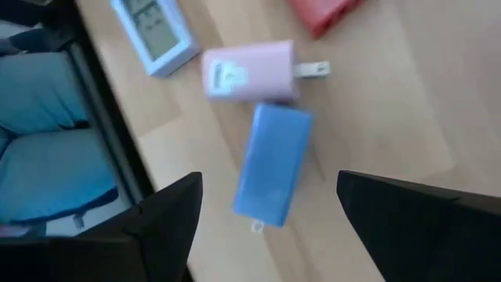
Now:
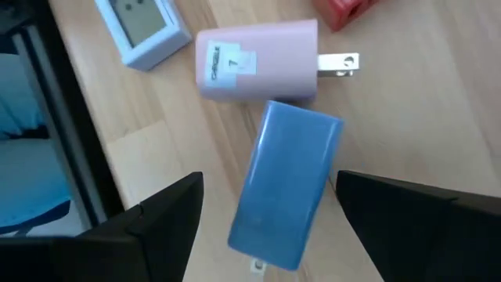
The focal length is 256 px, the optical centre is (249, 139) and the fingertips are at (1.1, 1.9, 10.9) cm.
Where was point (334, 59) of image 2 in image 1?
[310, 66]
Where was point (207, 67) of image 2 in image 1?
[211, 79]
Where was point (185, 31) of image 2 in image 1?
[194, 45]
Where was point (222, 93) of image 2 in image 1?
[223, 98]
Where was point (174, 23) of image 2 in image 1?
[185, 39]
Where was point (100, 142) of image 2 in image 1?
[132, 136]
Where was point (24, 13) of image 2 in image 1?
[68, 33]
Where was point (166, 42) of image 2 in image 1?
[179, 56]
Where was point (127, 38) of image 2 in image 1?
[149, 53]
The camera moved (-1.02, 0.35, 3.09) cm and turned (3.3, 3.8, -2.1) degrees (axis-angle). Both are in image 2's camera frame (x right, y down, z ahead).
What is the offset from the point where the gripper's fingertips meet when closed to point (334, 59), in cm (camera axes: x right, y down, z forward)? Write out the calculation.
Match in image 1: (310, 66)
Lens distortion: small
With the camera's turn undone = (310, 66) rotated by (-3.3, -3.8, 2.1) degrees = (294, 84)
Disparity in x = 294 - 334 = -40 px
Pixels from centre = 294 - 249 = 45 px
Depth = (focal length · move right - pixels from centre · move ahead) / disparity = (256 · (-1.02) - 45 · 3.09) / (-40) = (-261.12 - 139.05) / (-40) = -400.17 / (-40) = 10.0 cm
Right of the camera = (x - centre x) · depth / focal length = (334 - 249) · 10.0 / 256 = 3.3 cm
Down from the camera = (y - centre y) · depth / focal length = (59 - 139) · 10.0 / 256 = -3.1 cm
From the fingertips = (right, down, depth) - fingertips = (3.3, -3.1, 10.0) - (1.1, 1.9, 10.9) = (2.2, -5.0, -0.9) cm
Is that point where the fingertips would close? no
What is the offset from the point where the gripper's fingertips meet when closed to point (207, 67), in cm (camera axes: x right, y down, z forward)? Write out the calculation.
Match in image 1: (211, 79)
Lens distortion: small
With the camera's turn undone = (211, 79) rotated by (-3.3, -3.8, 2.1) degrees = (196, 92)
Disparity in y = 92 - 67 = 25 px
Pixels from centre = 92 - 139 = -47 px
Depth = (focal length · move down - pixels from centre · move ahead) / disparity = (256 · 0.35 - (-47) · 3.09) / 25 = (89.6 - (-145.23)) / 25 = 234.83 / 25 = 9.4 cm
Right of the camera = (x - centre x) · depth / focal length = (207 - 249) · 9.4 / 256 = -1.5 cm
Down from the camera = (y - centre y) · depth / focal length = (67 - 139) · 9.4 / 256 = -2.6 cm
From the fingertips = (right, down, depth) - fingertips = (-1.5, -2.6, 9.4) - (1.1, 1.9, 10.9) = (-2.6, -4.5, -1.5) cm
Is that point where the fingertips would close? no
